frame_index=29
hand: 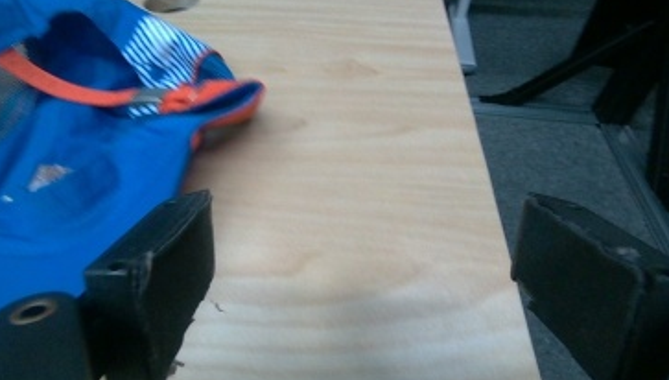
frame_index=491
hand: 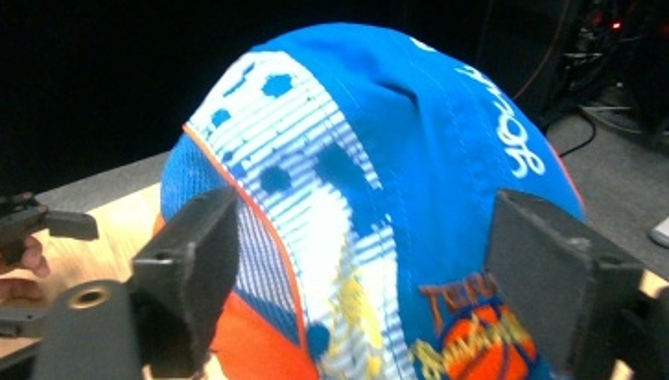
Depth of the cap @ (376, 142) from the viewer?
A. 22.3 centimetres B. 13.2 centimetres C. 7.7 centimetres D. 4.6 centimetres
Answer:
B
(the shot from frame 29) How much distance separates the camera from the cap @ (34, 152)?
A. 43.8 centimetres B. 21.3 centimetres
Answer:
B
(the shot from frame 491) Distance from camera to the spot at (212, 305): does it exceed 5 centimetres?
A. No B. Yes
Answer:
B
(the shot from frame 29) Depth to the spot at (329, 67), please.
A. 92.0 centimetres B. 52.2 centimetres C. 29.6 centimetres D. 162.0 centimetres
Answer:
C
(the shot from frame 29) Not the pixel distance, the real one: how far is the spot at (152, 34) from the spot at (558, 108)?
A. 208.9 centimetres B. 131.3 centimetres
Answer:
B
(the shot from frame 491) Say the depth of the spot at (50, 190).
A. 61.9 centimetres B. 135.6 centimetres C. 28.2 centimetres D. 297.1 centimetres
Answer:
B
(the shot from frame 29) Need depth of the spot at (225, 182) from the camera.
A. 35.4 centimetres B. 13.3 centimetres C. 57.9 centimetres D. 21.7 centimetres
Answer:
D
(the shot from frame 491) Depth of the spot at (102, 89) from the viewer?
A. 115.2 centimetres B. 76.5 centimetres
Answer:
A
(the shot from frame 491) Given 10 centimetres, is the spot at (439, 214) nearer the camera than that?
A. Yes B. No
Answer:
B
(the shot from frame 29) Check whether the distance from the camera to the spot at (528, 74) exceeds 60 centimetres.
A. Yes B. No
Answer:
A
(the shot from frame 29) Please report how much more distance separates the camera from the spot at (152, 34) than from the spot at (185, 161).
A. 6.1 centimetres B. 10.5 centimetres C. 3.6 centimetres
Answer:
A
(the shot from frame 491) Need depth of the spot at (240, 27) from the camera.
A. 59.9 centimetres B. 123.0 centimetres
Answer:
B
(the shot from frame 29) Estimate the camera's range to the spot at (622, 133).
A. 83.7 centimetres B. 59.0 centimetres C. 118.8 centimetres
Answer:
C
